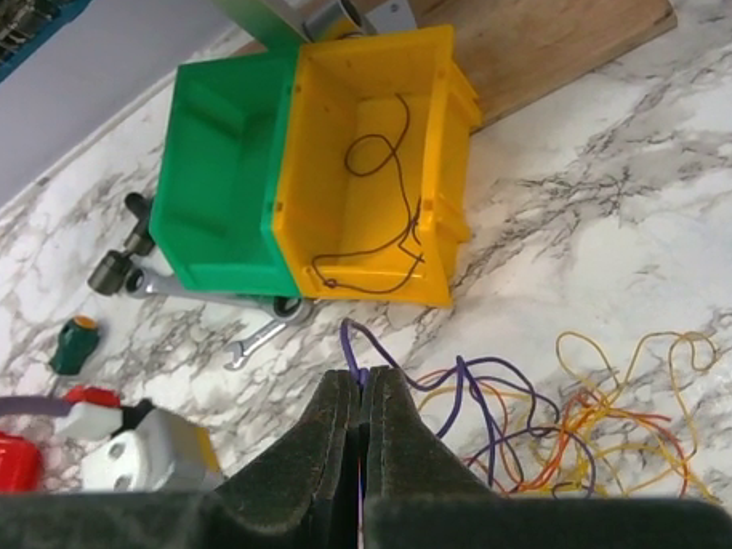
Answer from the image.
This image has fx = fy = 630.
point (694,447) to point (277,487) dist (metres): 0.343
point (502,344) distance to camera (metres): 0.426
nearest to cam (point (694,447)|point (117,376)): point (694,447)
point (245,42) distance to camera (metres): 0.665
estimated 3D distance, point (117,376) to point (327,204) (metres): 0.287
point (170,79) vs point (277,487) nearer: point (277,487)
depth to point (327,204) (metres): 0.490
direct distance point (502,344)–point (170,79) (metres): 0.506
